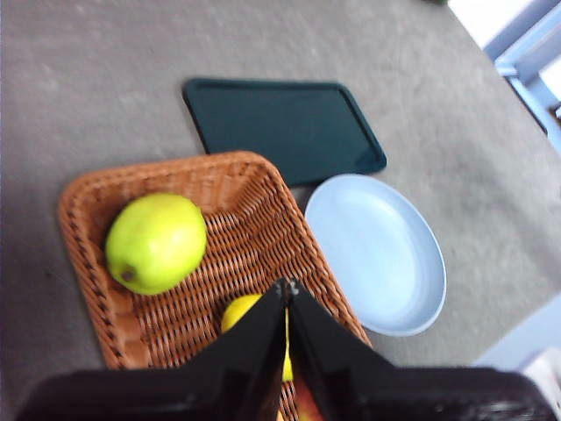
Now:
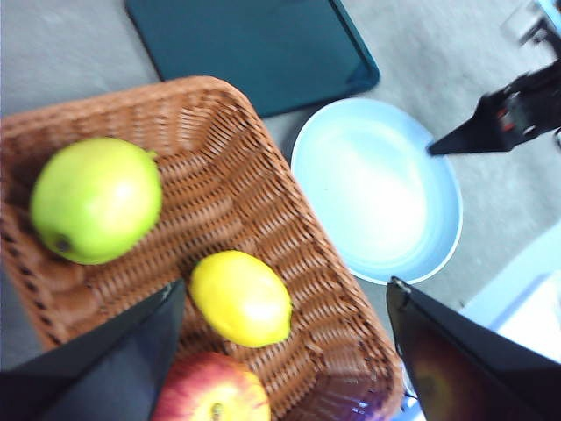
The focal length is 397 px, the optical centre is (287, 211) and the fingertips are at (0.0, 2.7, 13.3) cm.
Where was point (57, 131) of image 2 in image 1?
[130, 186]
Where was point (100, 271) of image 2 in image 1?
[147, 304]
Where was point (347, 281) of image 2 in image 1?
[356, 330]
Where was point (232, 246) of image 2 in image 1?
[256, 292]
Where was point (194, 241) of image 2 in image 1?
[224, 286]
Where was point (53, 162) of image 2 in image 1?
[128, 209]
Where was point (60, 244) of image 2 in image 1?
[126, 275]
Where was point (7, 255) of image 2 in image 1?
[86, 279]
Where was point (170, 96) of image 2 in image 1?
[218, 166]
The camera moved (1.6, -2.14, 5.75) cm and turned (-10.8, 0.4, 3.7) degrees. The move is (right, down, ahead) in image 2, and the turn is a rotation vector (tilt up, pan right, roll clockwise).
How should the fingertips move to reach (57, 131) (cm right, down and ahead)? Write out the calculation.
Match in image 1: (130, 186)
Lens distortion: small
Without the rotation = (130, 186) rotated by (10.8, -0.4, -3.7) degrees = (119, 120)
Disparity in x = 119 - 57 = 62 px
Pixels from centre = 119 - 287 = -168 px
Depth = (focal length * move right - pixels from centre * move ahead) / disparity = (397 * 1.6 - (-168) * 5.75) / 62 = (635.2 - (-966)) / 62 = 1601.2 / 62 = 25.8 cm
Right of the camera = (x - centre x) * depth / focal length = (57 - 287) * 25.8 / 397 = -14.9 cm
Down from the camera = (y - centre y) * depth / focal length = (131 - 211) * 25.8 / 397 = -5.2 cm
From the fingertips = (right, down, depth) - fingertips = (-14.9, -5.2, 25.8) - (0.0, 2.7, 13.3) = (-14.9, -7.9, 12.5) cm
Between the fingers? no
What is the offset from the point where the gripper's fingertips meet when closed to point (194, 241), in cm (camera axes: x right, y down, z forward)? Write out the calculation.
Match in image 1: (224, 286)
Lens distortion: small
Without the rotation = (224, 286) rotated by (10.8, -0.4, -3.7) degrees = (225, 214)
Disparity in x = 225 - 194 = 31 px
Pixels from centre = 225 - 287 = -62 px
Depth = (focal length * move right - pixels from centre * move ahead) / disparity = (397 * 1.6 - (-62) * 5.75) / 31 = (635.2 - (-356.5)) / 31 = 991.7 / 31 = 32.0 cm
Right of the camera = (x - centre x) * depth / focal length = (194 - 287) * 32.0 / 397 = -7.5 cm
Down from the camera = (y - centre y) * depth / focal length = (241 - 211) * 32.0 / 397 = 2.4 cm
From the fingertips = (right, down, depth) - fingertips = (-7.5, 2.4, 32.0) - (0.0, 2.7, 13.3) = (-7.5, -0.3, 18.7) cm
Between the fingers? no
